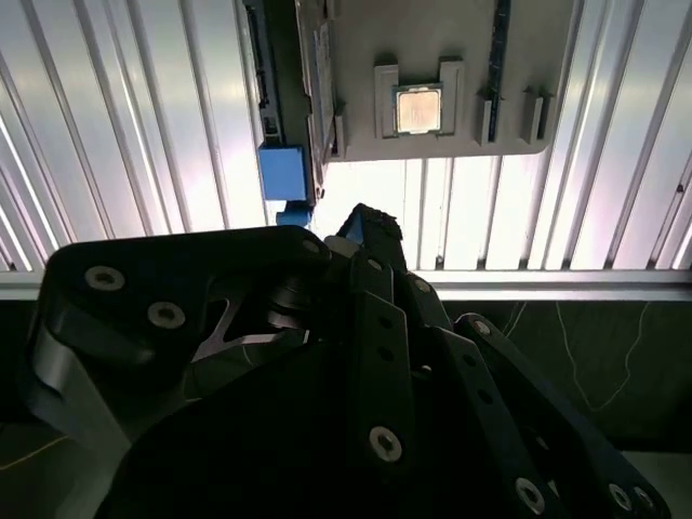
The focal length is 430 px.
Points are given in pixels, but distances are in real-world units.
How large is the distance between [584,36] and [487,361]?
305 mm

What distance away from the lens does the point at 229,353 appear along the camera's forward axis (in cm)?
9.5

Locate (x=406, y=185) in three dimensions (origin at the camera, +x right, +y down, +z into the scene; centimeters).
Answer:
(5.4, -6.3, 37.5)

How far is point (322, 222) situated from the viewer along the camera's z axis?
399mm

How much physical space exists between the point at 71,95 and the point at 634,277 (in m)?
0.530

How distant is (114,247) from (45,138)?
37.6 cm

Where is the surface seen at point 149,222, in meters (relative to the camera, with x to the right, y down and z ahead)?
(-0.186, -0.034, 0.409)

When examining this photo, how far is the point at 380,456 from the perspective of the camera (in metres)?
0.062

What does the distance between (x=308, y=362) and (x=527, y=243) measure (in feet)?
1.200

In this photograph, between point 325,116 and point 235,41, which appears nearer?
point 325,116

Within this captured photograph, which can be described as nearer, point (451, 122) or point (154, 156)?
point (451, 122)

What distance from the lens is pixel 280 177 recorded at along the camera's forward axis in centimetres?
20.7

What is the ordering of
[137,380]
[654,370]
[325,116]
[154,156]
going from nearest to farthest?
[137,380]
[325,116]
[154,156]
[654,370]

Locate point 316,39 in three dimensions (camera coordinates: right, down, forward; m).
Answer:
(-0.014, -0.111, 0.217)

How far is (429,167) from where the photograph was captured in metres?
0.365

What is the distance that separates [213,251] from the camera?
0.302ft

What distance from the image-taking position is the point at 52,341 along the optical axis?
7.0cm

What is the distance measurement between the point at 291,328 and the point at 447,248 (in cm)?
31.9

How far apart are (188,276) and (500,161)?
33.2 cm

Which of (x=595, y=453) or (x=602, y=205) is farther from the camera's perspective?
(x=602, y=205)

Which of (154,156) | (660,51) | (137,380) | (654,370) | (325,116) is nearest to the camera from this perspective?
(137,380)

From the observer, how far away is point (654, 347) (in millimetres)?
1241

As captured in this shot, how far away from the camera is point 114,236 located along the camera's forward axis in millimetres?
421
